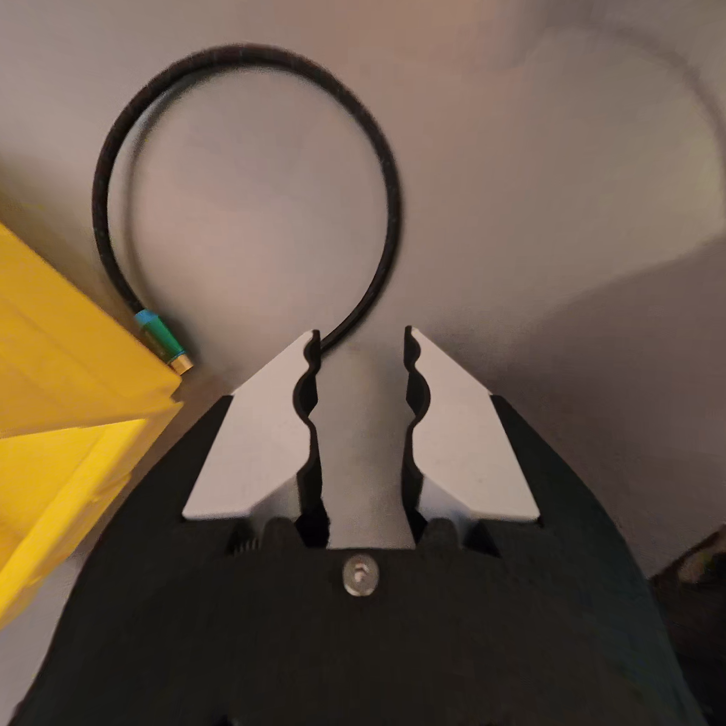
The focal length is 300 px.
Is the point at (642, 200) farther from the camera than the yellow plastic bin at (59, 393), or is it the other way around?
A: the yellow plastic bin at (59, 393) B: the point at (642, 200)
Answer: B
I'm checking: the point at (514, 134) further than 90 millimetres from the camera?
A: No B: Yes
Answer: B
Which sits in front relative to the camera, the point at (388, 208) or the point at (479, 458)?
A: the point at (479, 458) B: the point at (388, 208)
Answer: A
